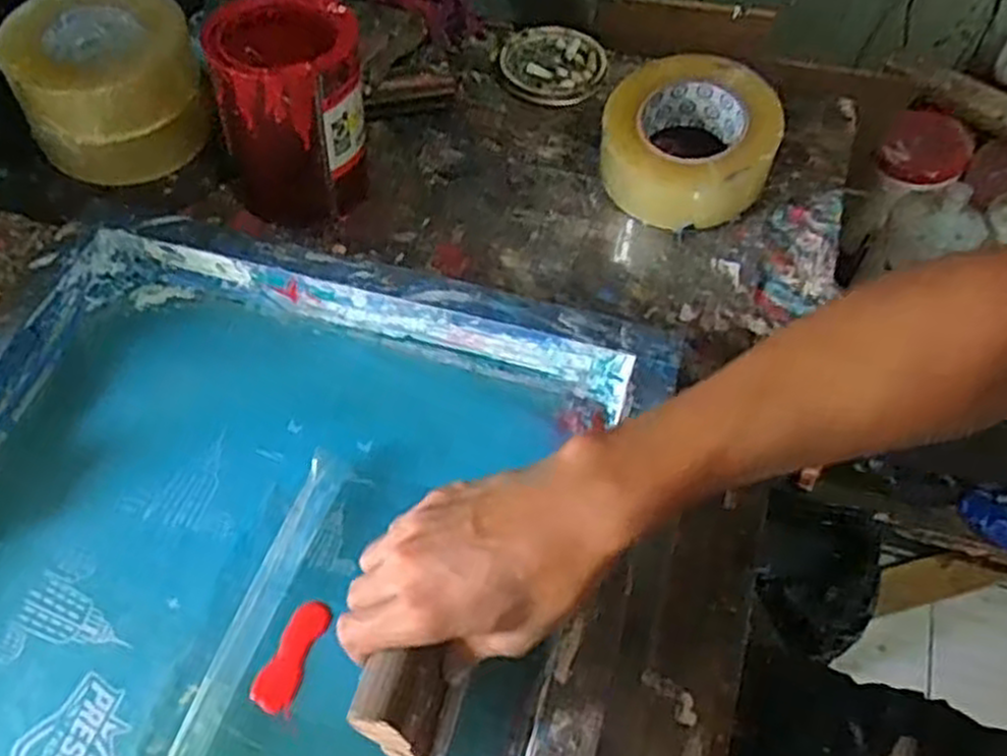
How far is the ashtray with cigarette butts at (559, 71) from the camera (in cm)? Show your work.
Endpoints: (496, 66), (608, 66)
Real span ≈ 10.5 cm
Span in the image = 608 - 496 = 112 px
Focal length ≈ 800 px
Distance from the camera = focal length × real span / span in the image = 800 × 10.5 / 112 = 75.0 cm
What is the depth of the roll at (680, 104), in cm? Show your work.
Endpoints: (600, 136), (784, 136)
Real span ≈ 14.7 cm
Span in the image = 784 - 600 = 184 px
Distance from the camera = focal length × real span / span in the image = 800 × 14.7 / 184 = 63.9 cm
